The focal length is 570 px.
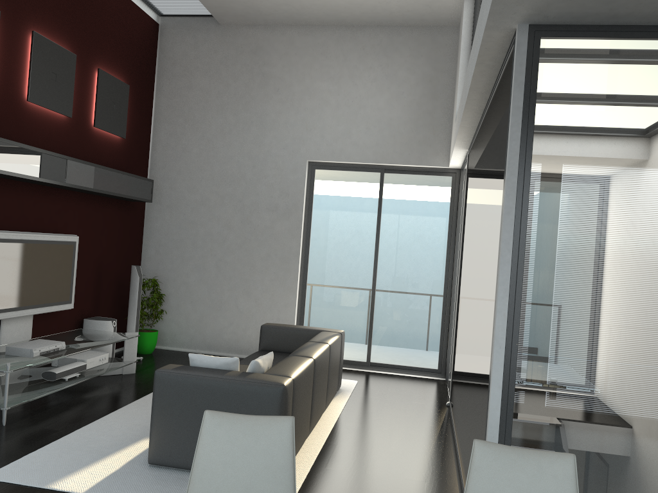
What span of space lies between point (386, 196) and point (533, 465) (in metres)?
5.86

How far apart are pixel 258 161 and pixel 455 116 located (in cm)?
273

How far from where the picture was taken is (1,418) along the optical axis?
179 inches

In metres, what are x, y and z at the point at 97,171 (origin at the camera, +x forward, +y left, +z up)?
(6.23, 2.52, 0.82)

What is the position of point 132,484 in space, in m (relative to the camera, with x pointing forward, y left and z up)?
(3.52, 1.22, -1.47)

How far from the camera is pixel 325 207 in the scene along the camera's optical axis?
25.0 feet

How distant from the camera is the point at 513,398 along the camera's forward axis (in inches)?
107

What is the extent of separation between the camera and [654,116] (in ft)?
8.65

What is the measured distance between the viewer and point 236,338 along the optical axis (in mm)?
7688

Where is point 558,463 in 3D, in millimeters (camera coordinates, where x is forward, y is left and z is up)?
(1794, -721, -683)

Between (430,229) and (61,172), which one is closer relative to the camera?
(61,172)

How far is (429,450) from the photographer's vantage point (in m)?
4.55

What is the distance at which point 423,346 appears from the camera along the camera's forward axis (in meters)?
7.39

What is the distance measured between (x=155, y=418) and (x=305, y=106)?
4.91 metres

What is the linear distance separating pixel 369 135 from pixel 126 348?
3.94 m

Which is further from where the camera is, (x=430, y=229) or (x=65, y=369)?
(x=430, y=229)

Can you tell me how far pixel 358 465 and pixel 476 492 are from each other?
2.46 metres

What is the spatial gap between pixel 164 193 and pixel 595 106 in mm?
6302

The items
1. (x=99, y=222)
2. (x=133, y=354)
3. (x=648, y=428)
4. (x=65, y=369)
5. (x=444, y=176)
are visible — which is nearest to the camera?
(x=648, y=428)

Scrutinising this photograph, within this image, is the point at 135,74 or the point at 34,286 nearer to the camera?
the point at 34,286

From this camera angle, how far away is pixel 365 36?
746 cm

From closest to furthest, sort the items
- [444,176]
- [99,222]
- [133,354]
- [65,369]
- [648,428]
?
[648,428], [65,369], [133,354], [99,222], [444,176]

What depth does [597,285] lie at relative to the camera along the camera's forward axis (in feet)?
8.75
